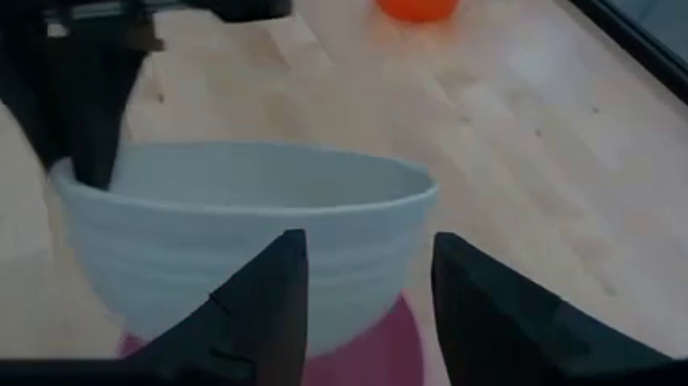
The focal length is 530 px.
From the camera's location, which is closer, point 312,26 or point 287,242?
point 287,242

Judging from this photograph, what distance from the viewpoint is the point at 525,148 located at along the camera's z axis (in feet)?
1.659

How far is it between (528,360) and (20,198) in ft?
1.609

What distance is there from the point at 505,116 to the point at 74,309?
0.418 meters

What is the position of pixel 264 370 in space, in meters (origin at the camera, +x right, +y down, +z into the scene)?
(-0.010, 0.022, 0.067)

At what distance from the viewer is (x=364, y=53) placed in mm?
567

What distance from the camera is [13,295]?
40.2 cm

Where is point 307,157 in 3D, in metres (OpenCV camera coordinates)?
(-0.020, -0.019, 0.277)

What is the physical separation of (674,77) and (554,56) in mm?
117

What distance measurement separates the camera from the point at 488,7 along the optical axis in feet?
2.024

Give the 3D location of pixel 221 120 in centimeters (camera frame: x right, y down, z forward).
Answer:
(-11.8, -7.1, 50.6)

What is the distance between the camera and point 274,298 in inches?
2.99

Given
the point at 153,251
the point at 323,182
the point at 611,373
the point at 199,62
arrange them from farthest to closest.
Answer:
the point at 199,62 → the point at 323,182 → the point at 153,251 → the point at 611,373

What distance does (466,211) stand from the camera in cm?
46.4

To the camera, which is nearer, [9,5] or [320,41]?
[9,5]

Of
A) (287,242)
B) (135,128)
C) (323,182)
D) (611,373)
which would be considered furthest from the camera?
(135,128)

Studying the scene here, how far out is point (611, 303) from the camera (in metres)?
0.425

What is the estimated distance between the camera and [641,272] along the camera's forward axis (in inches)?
17.35

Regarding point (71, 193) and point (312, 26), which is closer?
point (71, 193)

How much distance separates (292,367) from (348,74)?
1.591 feet

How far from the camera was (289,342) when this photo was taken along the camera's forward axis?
82 millimetres

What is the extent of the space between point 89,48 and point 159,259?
8.3 centimetres
